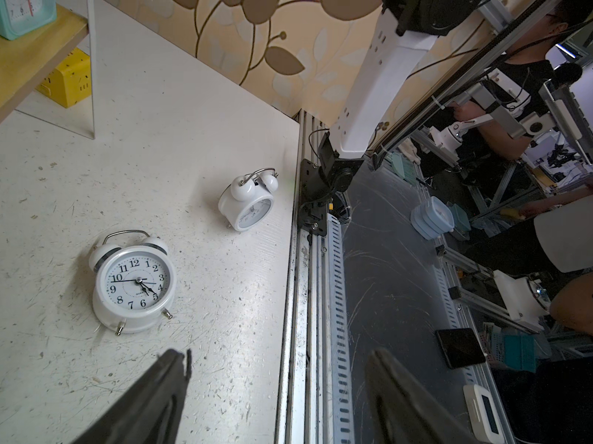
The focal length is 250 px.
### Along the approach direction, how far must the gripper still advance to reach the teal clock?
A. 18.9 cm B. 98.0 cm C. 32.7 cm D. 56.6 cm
A

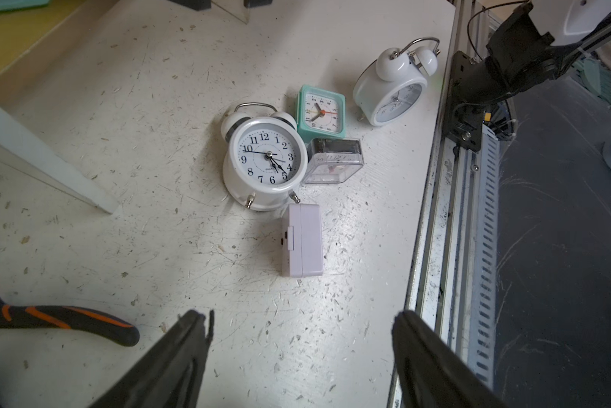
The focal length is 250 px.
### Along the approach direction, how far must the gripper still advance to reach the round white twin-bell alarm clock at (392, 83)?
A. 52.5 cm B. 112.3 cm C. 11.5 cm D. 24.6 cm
D

